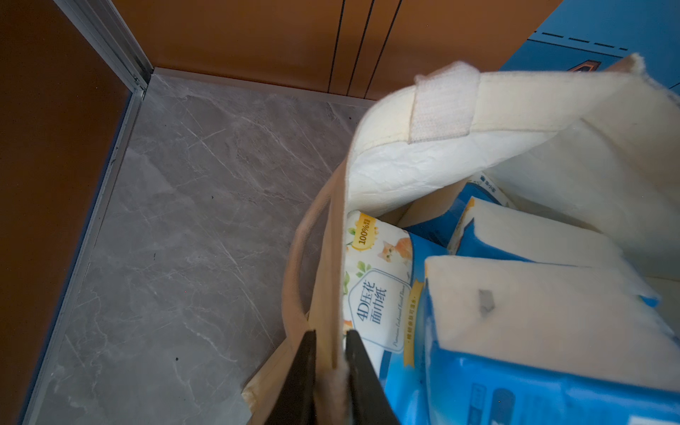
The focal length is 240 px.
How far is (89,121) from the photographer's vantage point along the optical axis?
34.4 cm

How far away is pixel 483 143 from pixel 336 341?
0.483ft

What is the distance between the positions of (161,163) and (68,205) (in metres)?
0.120

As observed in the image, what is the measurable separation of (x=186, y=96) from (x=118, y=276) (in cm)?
27.5

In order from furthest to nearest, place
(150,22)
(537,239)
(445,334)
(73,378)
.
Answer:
(150,22)
(73,378)
(537,239)
(445,334)

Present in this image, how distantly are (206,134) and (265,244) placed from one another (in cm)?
19.5

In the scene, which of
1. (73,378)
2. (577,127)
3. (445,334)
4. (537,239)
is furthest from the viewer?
(73,378)

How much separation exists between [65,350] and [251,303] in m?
0.218

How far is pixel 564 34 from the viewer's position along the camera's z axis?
13.47 inches

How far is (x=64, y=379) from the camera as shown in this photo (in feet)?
0.911

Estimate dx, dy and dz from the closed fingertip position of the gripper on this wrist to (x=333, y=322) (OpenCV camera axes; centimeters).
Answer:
(0.0, -0.9, -0.3)

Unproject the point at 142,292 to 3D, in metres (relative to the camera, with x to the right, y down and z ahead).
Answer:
(-0.251, 0.103, 0.313)

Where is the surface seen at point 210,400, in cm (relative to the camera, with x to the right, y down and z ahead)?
(-15.1, 22.1, 29.2)

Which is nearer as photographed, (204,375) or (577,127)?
(577,127)

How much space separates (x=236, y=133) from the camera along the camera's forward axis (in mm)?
394

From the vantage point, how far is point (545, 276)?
14.3 centimetres

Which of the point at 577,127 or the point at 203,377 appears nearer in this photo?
the point at 577,127

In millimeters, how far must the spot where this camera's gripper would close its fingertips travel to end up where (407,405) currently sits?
90

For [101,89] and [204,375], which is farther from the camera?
[101,89]

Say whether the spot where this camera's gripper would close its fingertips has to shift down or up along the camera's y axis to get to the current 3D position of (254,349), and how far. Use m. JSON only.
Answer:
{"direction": "down", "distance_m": 0.123}

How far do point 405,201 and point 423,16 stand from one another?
0.887ft

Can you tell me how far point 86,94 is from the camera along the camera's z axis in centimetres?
33.8

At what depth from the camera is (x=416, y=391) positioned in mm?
147

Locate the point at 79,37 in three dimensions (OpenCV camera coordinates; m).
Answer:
(-0.345, -0.218, 0.321)

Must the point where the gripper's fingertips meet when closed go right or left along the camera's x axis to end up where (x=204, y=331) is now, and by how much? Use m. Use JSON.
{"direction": "left", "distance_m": 0.169}

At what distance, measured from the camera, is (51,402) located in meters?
0.271

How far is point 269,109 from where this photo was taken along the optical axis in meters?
0.415
